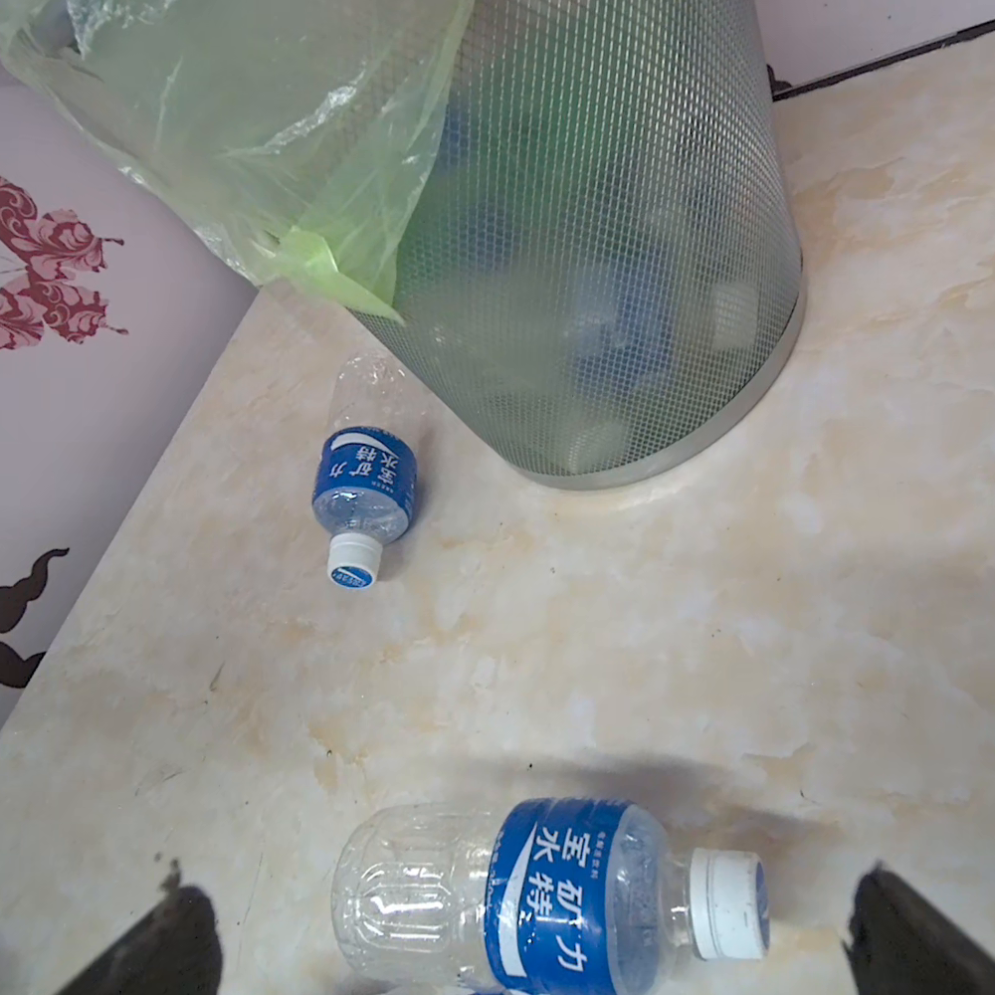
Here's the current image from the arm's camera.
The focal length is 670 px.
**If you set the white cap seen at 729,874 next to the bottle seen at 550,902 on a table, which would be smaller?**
the white cap

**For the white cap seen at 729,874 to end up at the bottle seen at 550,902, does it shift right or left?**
left

